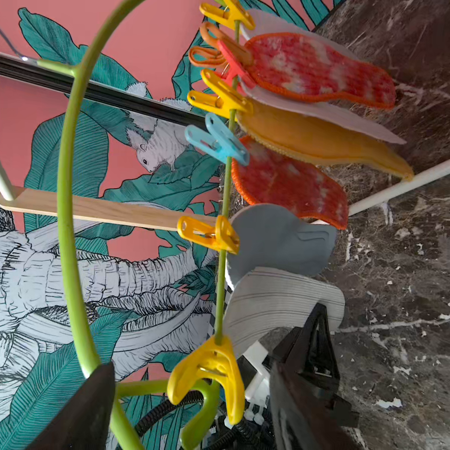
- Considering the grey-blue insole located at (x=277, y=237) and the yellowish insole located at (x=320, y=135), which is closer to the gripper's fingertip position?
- the grey-blue insole
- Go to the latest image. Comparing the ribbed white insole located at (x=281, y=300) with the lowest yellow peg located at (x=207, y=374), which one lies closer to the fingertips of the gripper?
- the lowest yellow peg
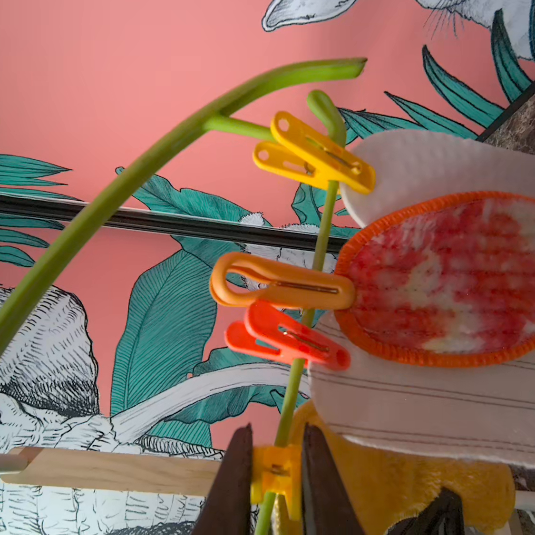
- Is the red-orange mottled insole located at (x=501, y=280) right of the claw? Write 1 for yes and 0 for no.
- 1
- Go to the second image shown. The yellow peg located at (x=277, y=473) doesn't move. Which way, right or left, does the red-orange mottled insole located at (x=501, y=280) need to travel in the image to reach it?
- left
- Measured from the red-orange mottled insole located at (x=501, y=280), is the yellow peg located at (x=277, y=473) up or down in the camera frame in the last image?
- down
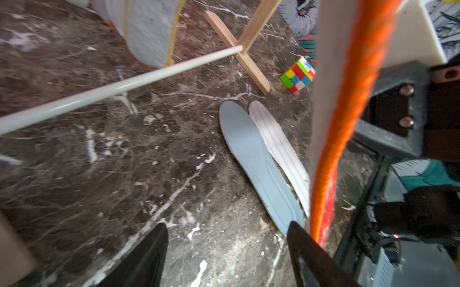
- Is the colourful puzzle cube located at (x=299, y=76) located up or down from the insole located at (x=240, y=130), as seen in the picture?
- up
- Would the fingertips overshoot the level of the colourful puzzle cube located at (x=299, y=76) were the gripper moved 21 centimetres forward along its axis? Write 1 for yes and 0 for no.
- 0
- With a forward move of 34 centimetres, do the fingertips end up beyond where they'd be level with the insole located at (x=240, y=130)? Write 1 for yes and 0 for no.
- 1
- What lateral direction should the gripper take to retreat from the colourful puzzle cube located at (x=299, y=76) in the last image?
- left
